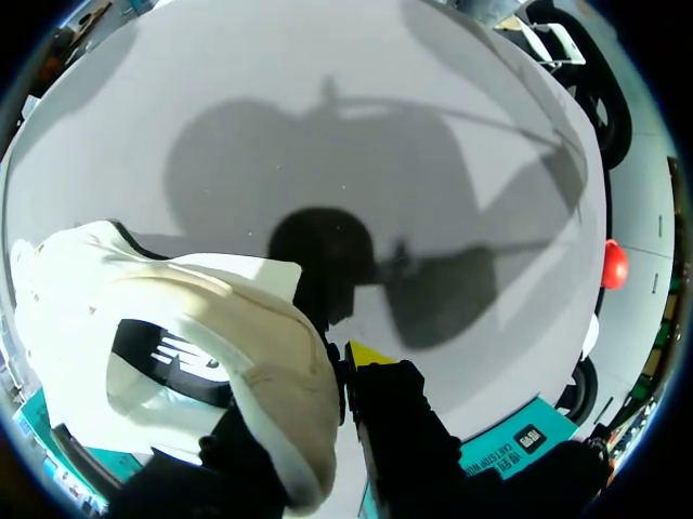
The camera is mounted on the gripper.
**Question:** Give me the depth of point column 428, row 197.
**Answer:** 15.3 cm.

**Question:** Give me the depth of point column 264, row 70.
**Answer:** 11.9 cm.

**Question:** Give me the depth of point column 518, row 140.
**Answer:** 16.1 cm.

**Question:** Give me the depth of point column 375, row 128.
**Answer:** 13.9 cm.

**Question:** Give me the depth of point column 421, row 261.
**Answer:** 15.9 cm.

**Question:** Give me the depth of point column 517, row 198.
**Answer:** 16.8 cm.

